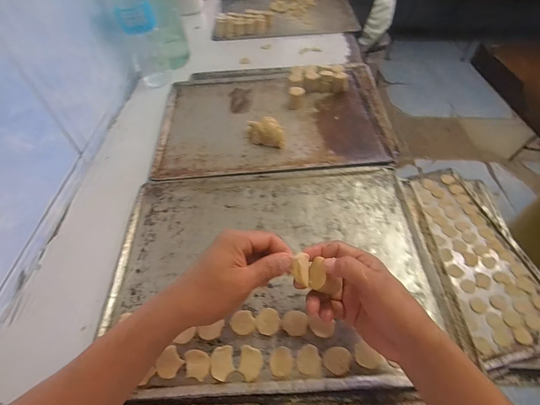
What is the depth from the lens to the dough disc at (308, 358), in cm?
35.0
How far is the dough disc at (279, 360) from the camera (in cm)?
35.1
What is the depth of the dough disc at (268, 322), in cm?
37.9
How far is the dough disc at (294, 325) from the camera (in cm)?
37.7
